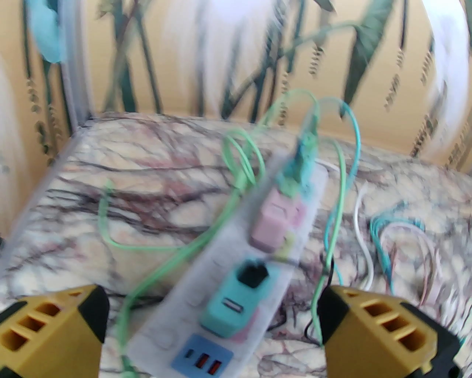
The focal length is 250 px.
<question>how much to move the arm left or right and up or down so it lines up with the power strip
(Unit: inches)</question>
<answer>Left: 1.0 in, then down: 3.2 in.</answer>
<question>Estimate the left/right move needed to align the gripper with the teal plug at pixel (231, 307). (Unit: inches)</question>
<answer>Right: 0.6 in.</answer>
<question>Along the gripper's pointing direction, would the small pink socket cube at pixel (277, 214) lie beyond a 2 in advance?</question>
<answer>Yep.</answer>
<question>How far must the jaws travel forward to reach the level of the teal plug at pixel (231, 307)? (Unit: inches)</question>
<answer>0.7 in.</answer>
